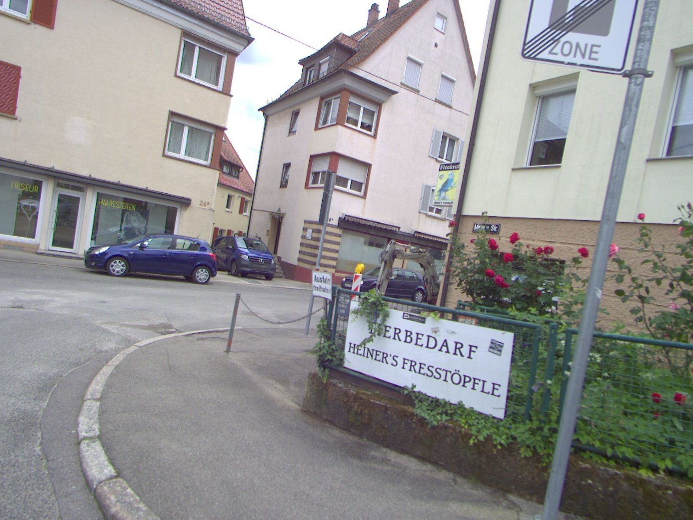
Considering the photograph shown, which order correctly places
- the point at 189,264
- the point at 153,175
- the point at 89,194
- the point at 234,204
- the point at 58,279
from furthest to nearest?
1. the point at 234,204
2. the point at 153,175
3. the point at 89,194
4. the point at 189,264
5. the point at 58,279

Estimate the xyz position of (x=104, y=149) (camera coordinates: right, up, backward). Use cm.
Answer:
(-860, 377, -1487)

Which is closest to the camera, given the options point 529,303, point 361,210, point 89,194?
point 529,303

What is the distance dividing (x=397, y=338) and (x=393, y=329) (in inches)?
3.8

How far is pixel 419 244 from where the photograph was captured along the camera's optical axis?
932 inches

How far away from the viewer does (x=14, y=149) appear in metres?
13.5

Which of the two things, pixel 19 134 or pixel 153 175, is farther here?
pixel 153 175

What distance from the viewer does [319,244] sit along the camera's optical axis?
20.3 m

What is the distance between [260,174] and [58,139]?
45.9ft

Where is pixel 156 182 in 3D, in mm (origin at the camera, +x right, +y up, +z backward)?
(-7220, 2840, -15952)

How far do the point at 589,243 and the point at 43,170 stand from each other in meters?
15.7

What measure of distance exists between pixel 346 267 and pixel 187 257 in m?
9.57

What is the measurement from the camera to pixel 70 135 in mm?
14285

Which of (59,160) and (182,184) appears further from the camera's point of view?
(182,184)

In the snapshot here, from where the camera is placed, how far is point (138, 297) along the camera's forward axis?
980cm

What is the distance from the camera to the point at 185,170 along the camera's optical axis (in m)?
16.5

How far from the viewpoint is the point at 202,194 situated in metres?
17.0

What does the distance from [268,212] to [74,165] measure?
996 cm

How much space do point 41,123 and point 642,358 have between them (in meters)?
17.0

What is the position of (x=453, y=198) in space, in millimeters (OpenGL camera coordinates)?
(2277, 1265, -9277)

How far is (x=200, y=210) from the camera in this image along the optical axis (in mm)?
16980

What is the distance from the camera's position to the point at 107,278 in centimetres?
1196

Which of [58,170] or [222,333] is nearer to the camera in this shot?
[222,333]
